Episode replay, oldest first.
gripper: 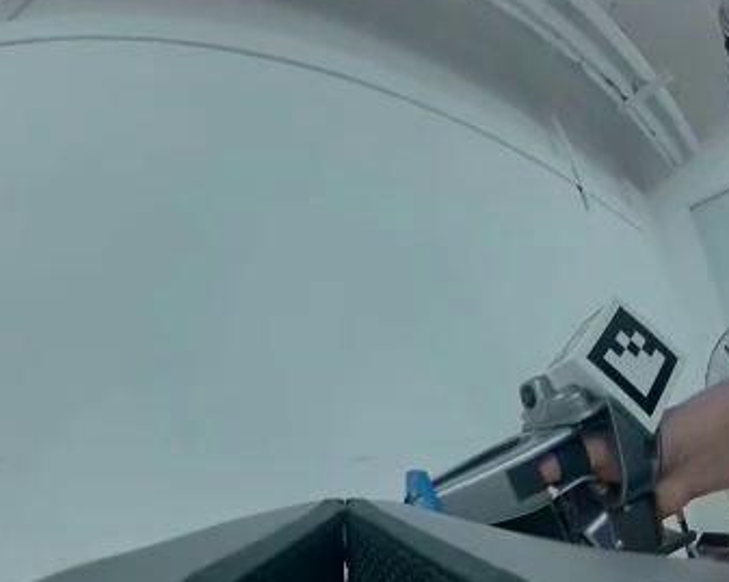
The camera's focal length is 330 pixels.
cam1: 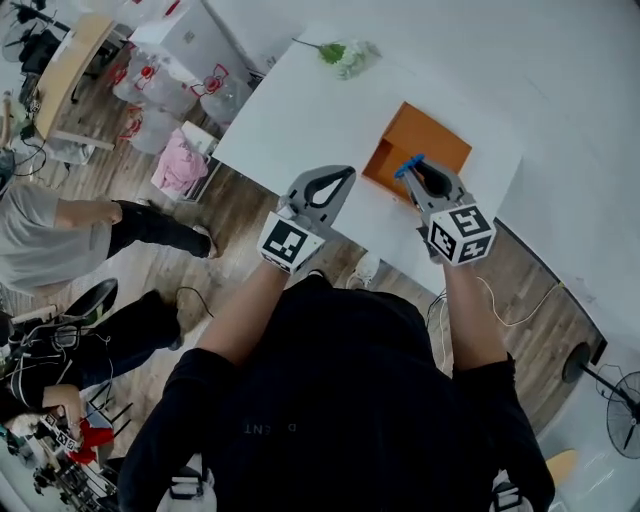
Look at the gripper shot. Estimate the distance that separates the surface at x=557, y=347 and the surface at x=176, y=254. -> Approximately 42.0 in.
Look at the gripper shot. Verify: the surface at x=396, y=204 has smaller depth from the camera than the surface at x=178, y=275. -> No.
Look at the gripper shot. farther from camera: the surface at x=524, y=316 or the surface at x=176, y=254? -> The surface at x=524, y=316.
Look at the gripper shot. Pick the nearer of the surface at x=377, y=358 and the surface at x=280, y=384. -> The surface at x=280, y=384.
